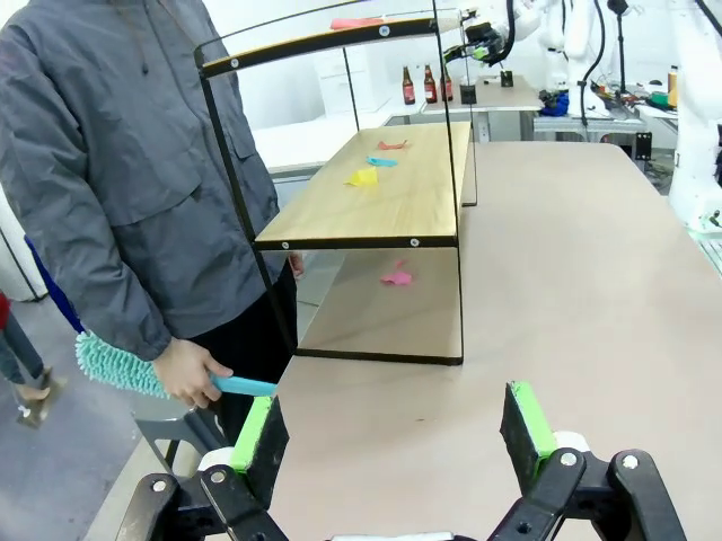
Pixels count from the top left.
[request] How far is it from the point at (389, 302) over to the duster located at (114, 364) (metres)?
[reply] Roughly 0.483 metres.
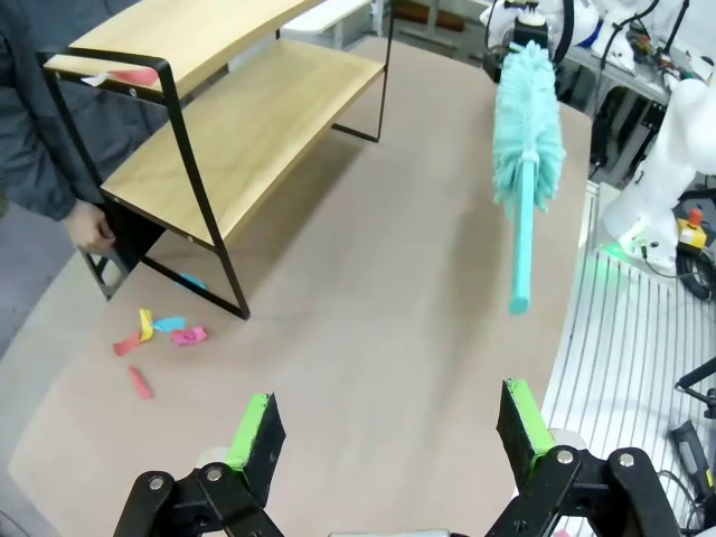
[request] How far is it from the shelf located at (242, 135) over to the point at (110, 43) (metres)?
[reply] Roughly 0.212 metres.
